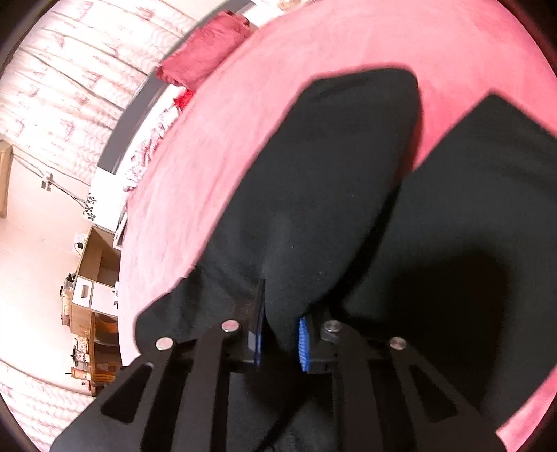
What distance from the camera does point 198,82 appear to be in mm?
1151

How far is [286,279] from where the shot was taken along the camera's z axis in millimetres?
110

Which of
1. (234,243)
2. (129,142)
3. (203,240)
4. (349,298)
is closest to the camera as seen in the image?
(349,298)

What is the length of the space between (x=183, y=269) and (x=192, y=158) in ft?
0.904

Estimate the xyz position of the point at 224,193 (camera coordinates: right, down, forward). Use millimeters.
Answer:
(-72, -49, 270)

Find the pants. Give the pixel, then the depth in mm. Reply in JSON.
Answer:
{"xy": [331, 181], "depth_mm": 123}

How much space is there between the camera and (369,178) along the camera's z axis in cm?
11.1

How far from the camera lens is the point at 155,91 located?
1.138 meters

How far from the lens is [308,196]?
129mm

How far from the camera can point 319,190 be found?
0.126 metres

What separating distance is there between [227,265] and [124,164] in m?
1.773

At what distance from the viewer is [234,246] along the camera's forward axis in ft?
0.537

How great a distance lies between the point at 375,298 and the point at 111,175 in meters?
1.943

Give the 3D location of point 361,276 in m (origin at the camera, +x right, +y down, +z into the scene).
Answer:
(0.045, 0.024, 0.108)

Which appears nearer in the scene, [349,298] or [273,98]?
[349,298]

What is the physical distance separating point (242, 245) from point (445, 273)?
0.445 ft

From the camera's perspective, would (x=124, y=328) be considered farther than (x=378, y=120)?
Yes

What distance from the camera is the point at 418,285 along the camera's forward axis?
0.088m
